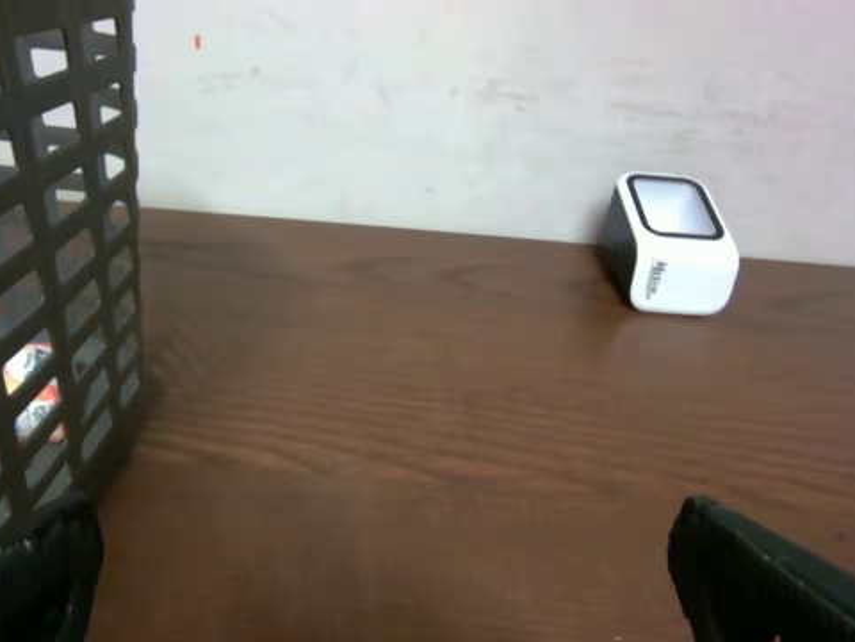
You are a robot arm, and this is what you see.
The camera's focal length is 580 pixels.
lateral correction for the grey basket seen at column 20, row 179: left
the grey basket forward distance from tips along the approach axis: 10.5 centimeters
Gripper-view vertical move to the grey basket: up
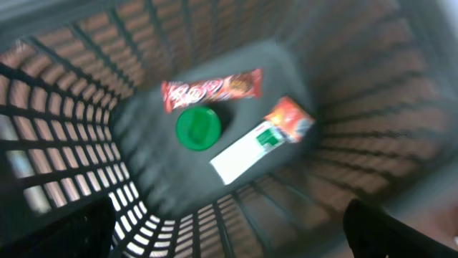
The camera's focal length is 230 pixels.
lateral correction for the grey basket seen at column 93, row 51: left
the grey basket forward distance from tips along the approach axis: 19.5 centimeters
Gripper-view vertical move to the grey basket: up
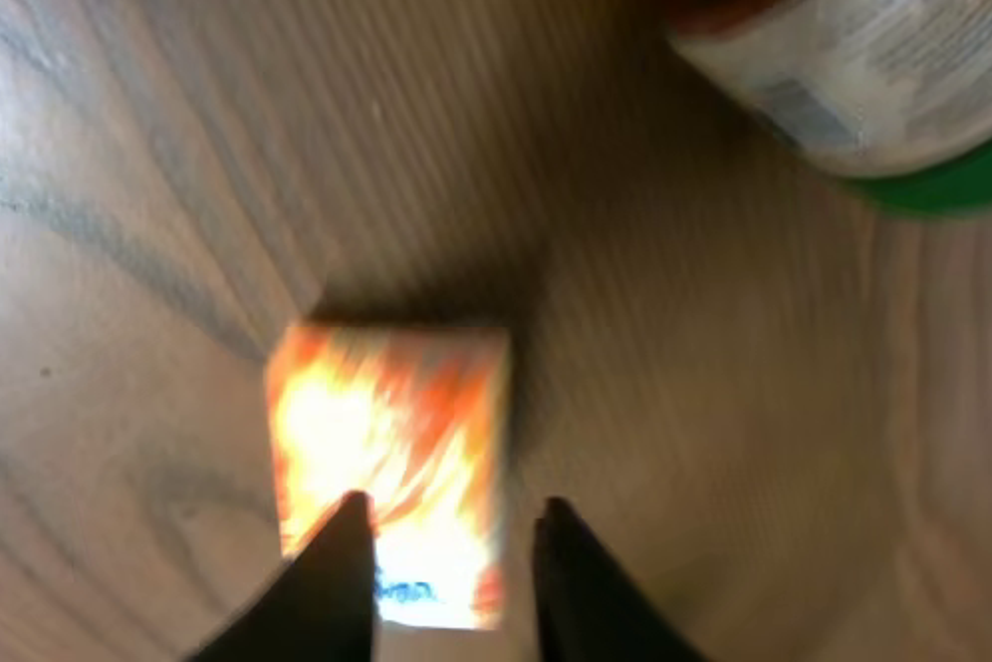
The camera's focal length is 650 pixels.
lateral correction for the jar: right
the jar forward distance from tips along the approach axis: 5.0 centimeters
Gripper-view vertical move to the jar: up
